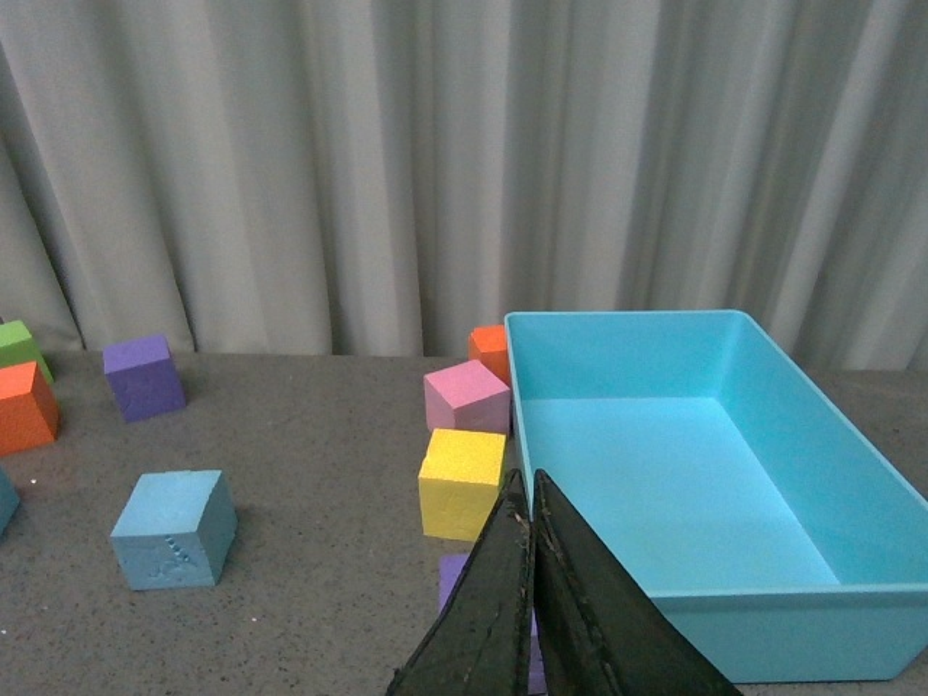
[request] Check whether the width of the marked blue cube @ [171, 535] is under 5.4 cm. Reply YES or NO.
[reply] NO
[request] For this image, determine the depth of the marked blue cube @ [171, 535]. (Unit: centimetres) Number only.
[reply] 38.4
